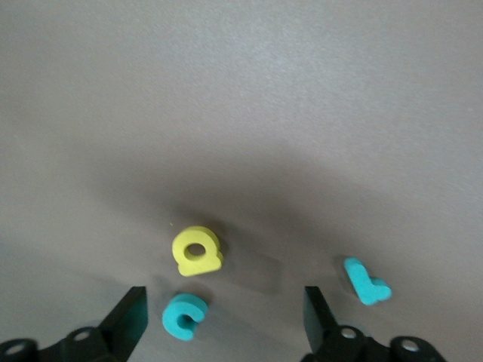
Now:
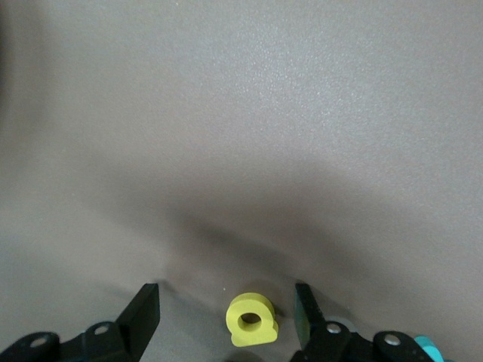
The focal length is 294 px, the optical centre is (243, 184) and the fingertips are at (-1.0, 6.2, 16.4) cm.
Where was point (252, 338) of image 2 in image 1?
[198, 267]
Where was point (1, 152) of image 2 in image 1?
out of view
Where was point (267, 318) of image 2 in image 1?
[211, 247]
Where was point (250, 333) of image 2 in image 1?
[196, 263]
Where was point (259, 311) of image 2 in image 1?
[203, 241]
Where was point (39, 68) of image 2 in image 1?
out of view
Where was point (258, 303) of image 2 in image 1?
[202, 234]
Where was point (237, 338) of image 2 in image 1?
[184, 267]
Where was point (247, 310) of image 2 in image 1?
[192, 240]
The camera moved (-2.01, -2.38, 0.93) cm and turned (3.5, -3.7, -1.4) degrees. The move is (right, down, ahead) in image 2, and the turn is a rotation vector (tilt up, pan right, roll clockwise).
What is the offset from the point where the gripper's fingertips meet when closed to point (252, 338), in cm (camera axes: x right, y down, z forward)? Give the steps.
Same point in image 1: (198, 267)
Lens distortion: small
With the camera's turn undone = (198, 267) rotated by (-3.5, 3.7, 1.4) degrees = (214, 285)
Shift in y = 285 − 338 = -53 px
Pixels from centre = 285 − 184 = 101 px
Depth = (focal length × move down − pixels from centre × move ahead) ÷ shift = (294 × (-2.38) − 101 × 0.93) ÷ (-53) = (-699.72 − 93.93) ÷ (-53) = -793.65 ÷ (-53) = 15.0 cm
Right of the camera = (x − centre x) × depth ÷ focal length = (252 − 243) × 15.0 ÷ 294 = 0.5 cm
Down from the camera = (y − centre y) × depth ÷ focal length = (338 − 184) × 15.0 ÷ 294 = 7.9 cm
From the fingertips = (right, down, depth) − fingertips = (0.5, 7.9, 15.0) − (-1.0, 6.2, 16.4) = (1.5, 1.7, -1.4) cm
If I closed now, would that point be between the fingertips? maybe
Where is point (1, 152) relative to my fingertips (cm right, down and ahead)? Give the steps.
Same point in image 1: out of view, so can't triangulate
Depth ≈ 15.9 cm
Right of the camera ≈ -13.3 cm
Down from the camera ≈ -1.7 cm
From the fingertips = (right, down, depth) − fingertips = (-13.3, -1.7, 15.9) − (-1.0, 6.2, 16.4) = (-12.3, -7.9, -0.5) cm
If I closed now, would that point be between the fingertips? no
